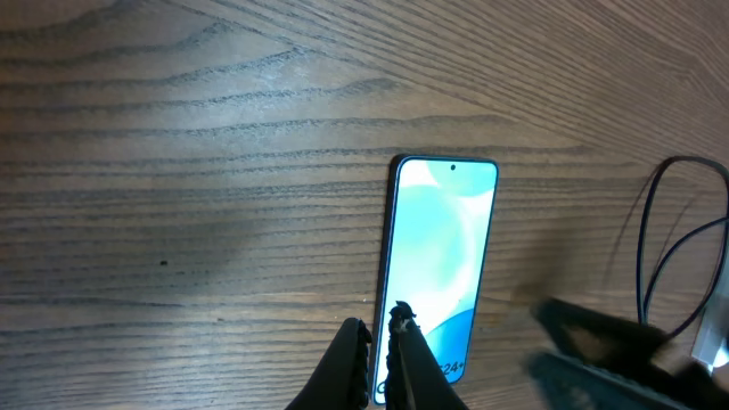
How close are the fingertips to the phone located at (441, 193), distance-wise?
I'd put it at 13.2 cm.
